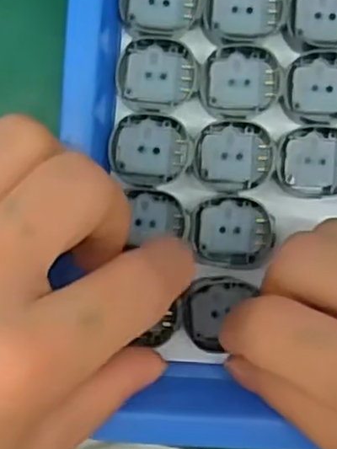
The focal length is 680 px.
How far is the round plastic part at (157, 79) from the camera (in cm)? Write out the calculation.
Opposite edges: (116, 75), (196, 75)
True size ~ 2.8 cm
Size in pixels = 196 - 116 = 80 px
Distance from the camera = focal length * true size / size in pixels = 680 * 2.8 / 80 = 23.8 cm
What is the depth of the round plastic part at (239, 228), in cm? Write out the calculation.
Opposite edges: (192, 232), (274, 233)
True size ~ 2.9 cm
Size in pixels = sqrt((274 - 192)**2 + (233 - 232)**2) = 82 px
Distance from the camera = focal length * true size / size in pixels = 680 * 2.9 / 82 = 24.0 cm
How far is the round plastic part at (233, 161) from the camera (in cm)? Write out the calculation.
Opposite edges: (194, 156), (272, 156)
True size ~ 2.7 cm
Size in pixels = 272 - 194 = 78 px
Distance from the camera = focal length * true size / size in pixels = 680 * 2.7 / 78 = 23.5 cm
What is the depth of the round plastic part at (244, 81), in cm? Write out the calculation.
Opposite edges: (201, 82), (280, 81)
True size ~ 2.7 cm
Size in pixels = sqrt((280 - 201)**2 + (82 - 81)**2) = 79 px
Distance from the camera = focal length * true size / size in pixels = 680 * 2.7 / 79 = 23.2 cm
